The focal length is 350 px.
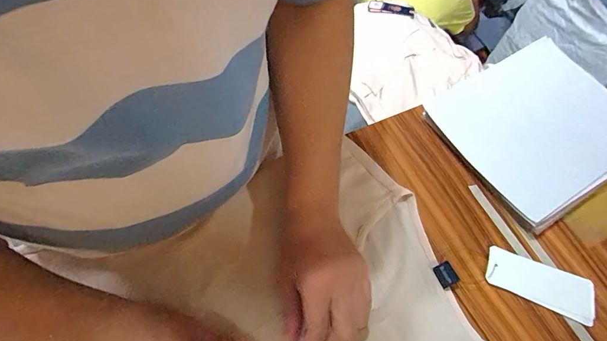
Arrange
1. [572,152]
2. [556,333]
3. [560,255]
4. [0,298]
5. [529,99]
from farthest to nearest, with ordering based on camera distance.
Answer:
[529,99]
[572,152]
[560,255]
[556,333]
[0,298]

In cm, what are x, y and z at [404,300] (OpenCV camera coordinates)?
(11.2, 14.5, 39.4)

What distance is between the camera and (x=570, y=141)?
1.859ft

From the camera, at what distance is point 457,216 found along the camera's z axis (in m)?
0.441

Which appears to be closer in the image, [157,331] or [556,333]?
[157,331]

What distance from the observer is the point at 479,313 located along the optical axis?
15.26 inches

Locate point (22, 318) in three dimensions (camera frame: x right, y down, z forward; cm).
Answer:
(-22.8, 12.0, 29.0)

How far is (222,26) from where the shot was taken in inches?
7.91

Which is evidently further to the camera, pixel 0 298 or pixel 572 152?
pixel 572 152

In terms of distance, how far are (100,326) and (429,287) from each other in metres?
0.327

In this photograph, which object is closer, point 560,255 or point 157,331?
point 157,331

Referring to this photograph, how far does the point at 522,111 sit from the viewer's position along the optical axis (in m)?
0.651

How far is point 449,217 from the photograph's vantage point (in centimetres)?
44.0

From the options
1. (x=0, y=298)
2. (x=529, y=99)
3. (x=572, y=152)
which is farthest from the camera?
(x=529, y=99)

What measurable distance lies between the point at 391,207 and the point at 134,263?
30.8 centimetres

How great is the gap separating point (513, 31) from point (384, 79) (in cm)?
69.4

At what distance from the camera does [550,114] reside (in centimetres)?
59.4

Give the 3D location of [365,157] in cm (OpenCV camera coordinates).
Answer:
(8.2, -1.7, 47.1)

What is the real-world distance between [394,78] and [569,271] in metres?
0.560

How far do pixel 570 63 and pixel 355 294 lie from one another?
0.495 meters

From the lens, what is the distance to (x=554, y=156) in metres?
0.597

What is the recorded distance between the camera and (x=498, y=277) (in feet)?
1.321

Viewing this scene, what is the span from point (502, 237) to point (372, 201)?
0.160 metres
